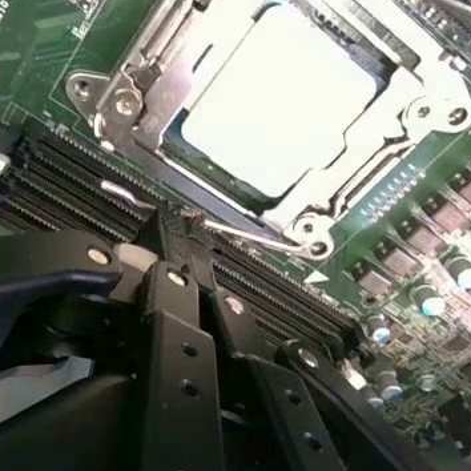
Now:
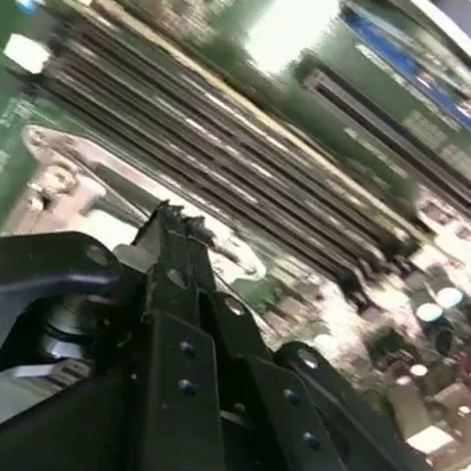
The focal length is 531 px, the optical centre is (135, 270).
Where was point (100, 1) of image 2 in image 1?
out of view
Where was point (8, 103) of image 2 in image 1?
out of view
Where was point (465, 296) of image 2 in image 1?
out of view
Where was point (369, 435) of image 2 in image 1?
on the gripper
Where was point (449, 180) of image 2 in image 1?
out of view
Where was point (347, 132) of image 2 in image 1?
out of view
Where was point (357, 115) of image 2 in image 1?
out of view
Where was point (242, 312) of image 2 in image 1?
on the gripper
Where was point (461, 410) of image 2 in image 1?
out of view
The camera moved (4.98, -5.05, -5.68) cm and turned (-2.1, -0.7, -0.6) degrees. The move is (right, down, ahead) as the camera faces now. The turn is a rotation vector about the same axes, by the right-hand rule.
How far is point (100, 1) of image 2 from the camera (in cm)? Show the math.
Same point in image 1: out of view, so can't triangulate
Estimated depth ~ 14.9 cm
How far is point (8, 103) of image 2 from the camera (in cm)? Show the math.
Same point in image 1: out of view, so can't triangulate
Estimated depth ~ 17.3 cm
